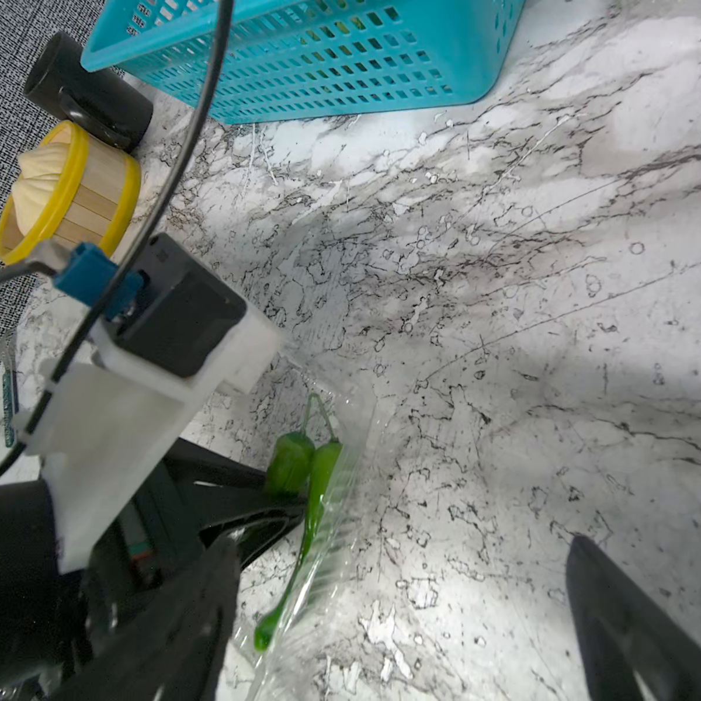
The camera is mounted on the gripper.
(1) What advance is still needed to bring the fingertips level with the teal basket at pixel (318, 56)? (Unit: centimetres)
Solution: ~21.3 centimetres
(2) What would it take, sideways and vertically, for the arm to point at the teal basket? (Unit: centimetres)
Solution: Left by 5.2 centimetres, up by 12.4 centimetres
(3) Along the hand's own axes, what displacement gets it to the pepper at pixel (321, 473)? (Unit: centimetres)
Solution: Left by 4.0 centimetres, down by 5.1 centimetres, forward by 8.1 centimetres
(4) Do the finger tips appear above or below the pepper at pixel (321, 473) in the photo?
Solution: Below
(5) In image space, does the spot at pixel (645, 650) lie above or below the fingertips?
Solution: Below
